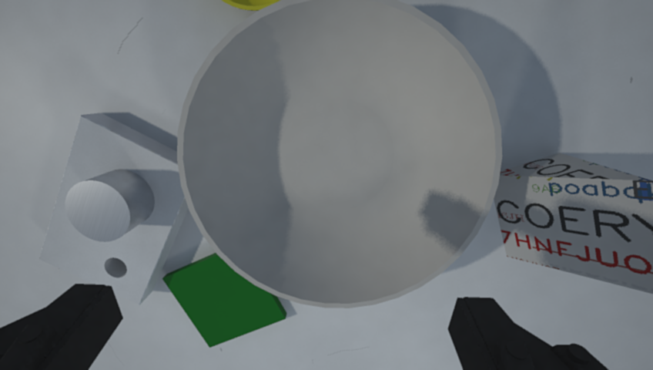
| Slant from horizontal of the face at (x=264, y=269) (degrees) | 60 |
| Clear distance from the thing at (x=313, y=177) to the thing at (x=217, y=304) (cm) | 2.2 |
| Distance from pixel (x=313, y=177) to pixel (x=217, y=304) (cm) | 11.2 |
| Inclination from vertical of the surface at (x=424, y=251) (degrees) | 36 |
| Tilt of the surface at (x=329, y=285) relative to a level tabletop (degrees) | 55 |
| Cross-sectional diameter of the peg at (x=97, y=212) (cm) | 3.4 |
